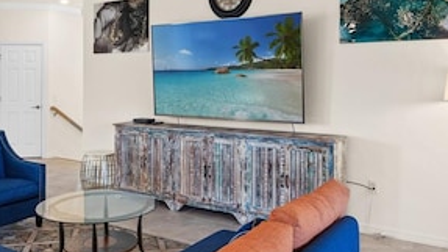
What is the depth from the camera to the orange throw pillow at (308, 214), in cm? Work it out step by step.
Opposite edges: (268, 220), (349, 190)
Actual span across the view ≈ 36.6 cm
Span in the image = √((349 − 268)² + (220 − 190)²) = 86 px
Focal length ≈ 460 px
Depth = focal length × actual span / span in the image = 460 × 36.6 / 86 = 195.8 cm
